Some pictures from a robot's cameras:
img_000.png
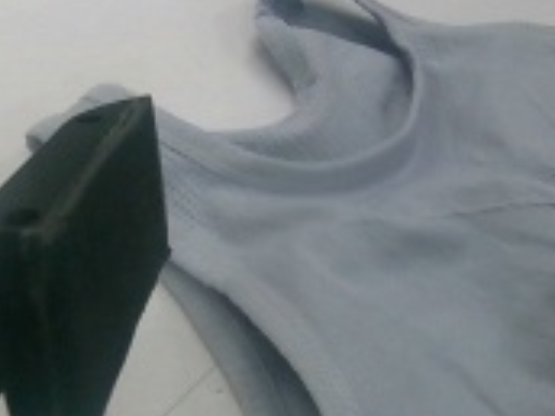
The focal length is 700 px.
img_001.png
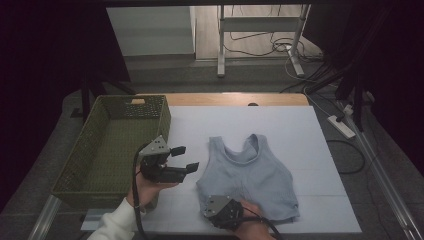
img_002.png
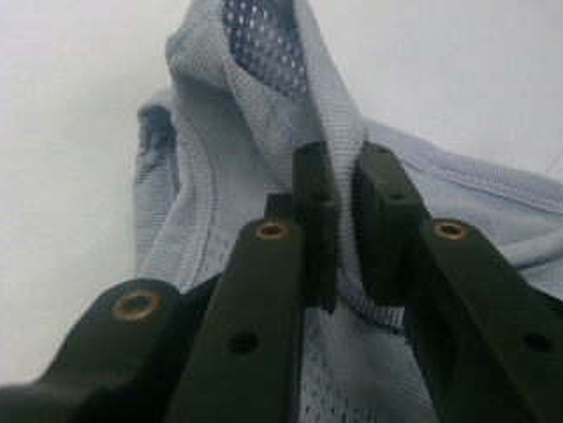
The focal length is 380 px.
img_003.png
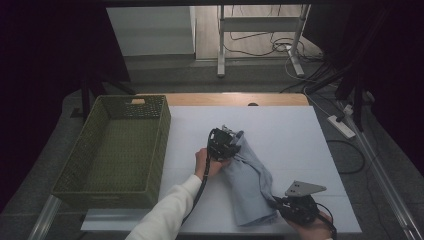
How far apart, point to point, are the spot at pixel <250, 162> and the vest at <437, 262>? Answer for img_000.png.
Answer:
0.091 m
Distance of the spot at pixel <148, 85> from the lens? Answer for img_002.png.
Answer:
0.168 m
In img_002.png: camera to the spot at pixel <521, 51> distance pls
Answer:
0.205 m
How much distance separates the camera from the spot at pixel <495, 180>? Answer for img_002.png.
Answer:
0.161 m
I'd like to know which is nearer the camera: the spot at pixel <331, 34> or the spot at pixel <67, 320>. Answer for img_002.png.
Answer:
The spot at pixel <67, 320>
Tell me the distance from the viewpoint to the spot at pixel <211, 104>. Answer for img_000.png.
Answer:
0.352 m
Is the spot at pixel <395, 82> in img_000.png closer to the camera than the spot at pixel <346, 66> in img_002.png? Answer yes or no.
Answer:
No
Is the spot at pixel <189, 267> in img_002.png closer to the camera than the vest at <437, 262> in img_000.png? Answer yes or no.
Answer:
Yes
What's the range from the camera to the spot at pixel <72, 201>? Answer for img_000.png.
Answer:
0.082 m
